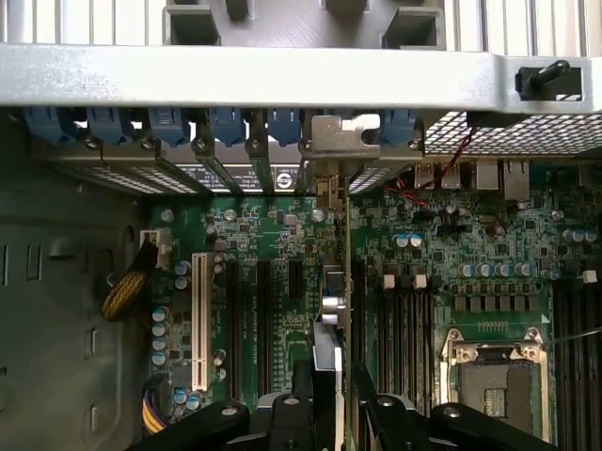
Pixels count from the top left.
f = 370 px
Report the depth value at the point at (235, 95). Report lengths in mm. Use a full sentence.

The photo places the point at (235, 95) at a depth of 99mm.

farther from camera: the point at (288, 234) or the point at (18, 400)? Use a full sentence.

Depth comparison of the point at (288, 234) and the point at (18, 400): the farther is the point at (288, 234).

What depth does the camera see the point at (78, 55) at? Report lengths in mm. Use a full sentence.

In camera coordinates, the point at (78, 55) has a depth of 96mm.

I'm wondering how far the point at (288, 234) is from the point at (328, 38). Report lengths in mm. Use a full sentence.

As the crow flies, the point at (328, 38) to the point at (288, 234) is 150mm.

